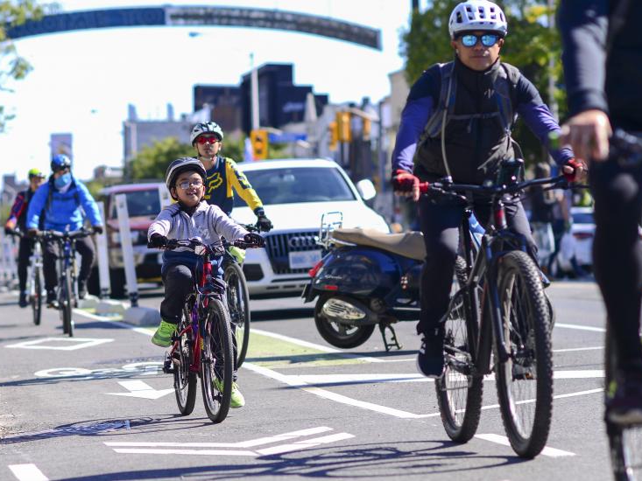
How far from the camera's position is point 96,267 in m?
24.4

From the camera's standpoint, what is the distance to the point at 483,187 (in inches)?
231

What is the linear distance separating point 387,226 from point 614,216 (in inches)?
424

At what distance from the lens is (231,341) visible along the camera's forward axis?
7466 mm

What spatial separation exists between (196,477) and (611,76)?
2.38 metres

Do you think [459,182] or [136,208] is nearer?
[459,182]

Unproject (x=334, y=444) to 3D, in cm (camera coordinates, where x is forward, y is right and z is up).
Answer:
(659, 6, -92)

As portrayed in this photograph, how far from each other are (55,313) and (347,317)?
10594 mm

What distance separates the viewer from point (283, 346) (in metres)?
12.4

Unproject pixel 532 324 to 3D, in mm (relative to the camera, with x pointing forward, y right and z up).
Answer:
(5327, 768, -306)

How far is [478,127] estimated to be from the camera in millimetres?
6647

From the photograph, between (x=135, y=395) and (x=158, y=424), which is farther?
(x=135, y=395)

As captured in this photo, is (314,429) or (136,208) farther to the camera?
(136,208)

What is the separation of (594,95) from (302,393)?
16.4 feet

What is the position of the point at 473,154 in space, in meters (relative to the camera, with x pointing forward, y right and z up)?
(6.68, 0.69, 0.39)

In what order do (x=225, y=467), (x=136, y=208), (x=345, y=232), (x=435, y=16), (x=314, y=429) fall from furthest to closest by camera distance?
(x=435, y=16) → (x=136, y=208) → (x=345, y=232) → (x=314, y=429) → (x=225, y=467)

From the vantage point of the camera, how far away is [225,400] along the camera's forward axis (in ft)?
24.5

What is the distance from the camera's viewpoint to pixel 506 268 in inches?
220

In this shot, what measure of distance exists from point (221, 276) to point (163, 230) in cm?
42

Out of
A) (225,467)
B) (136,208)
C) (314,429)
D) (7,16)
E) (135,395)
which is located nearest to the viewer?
(225,467)

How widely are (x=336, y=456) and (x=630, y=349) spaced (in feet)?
7.21

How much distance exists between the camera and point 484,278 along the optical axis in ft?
19.3

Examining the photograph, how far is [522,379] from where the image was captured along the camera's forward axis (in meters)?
5.63
